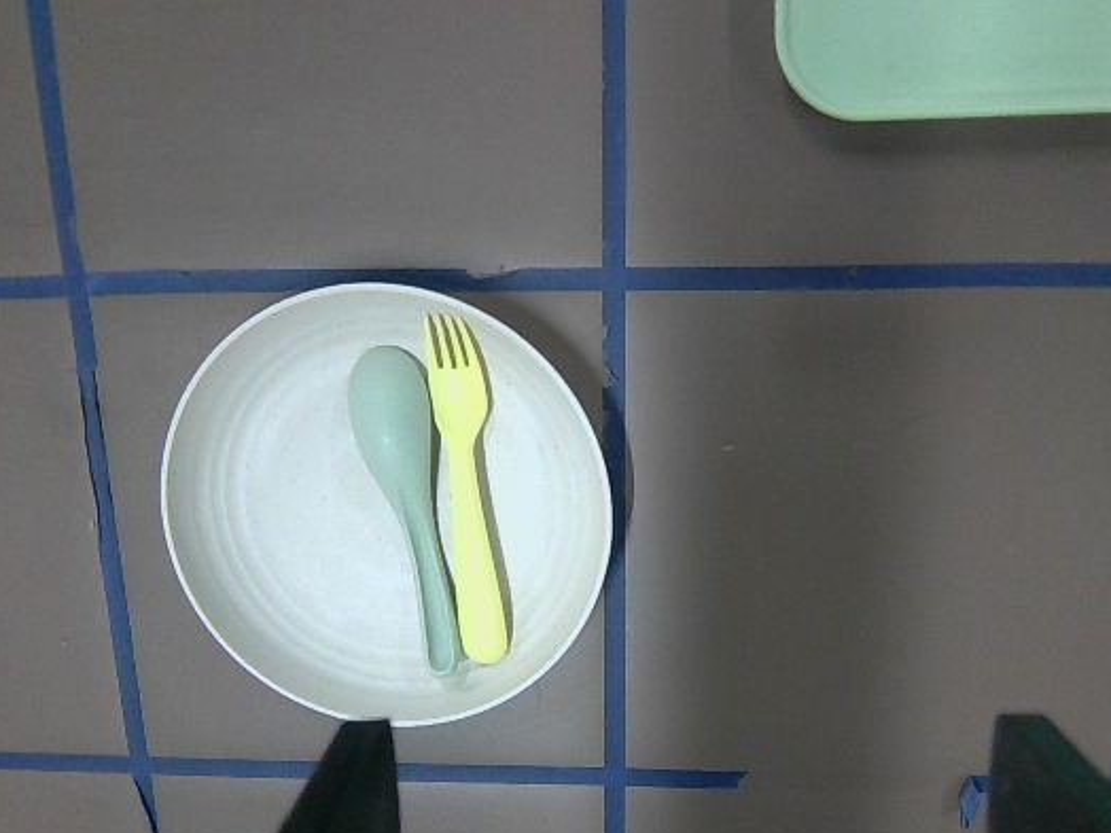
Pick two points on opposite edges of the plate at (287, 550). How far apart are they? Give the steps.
Real size ~ 19.5 cm
Opposite edges: (162, 505), (611, 505)
Apparent size = 611 - 162 = 449 px
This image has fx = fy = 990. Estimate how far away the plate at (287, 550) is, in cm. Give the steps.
Distance = focal length * real size / apparent size = 990 * 19.5 / 449 = 43.0 cm
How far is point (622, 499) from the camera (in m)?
0.448
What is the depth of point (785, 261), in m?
0.415
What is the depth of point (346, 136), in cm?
41.3
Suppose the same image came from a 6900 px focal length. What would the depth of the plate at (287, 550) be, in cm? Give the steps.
Distance = focal length * real size / apparent size = 6900 * 19.5 / 449 = 299.7 cm
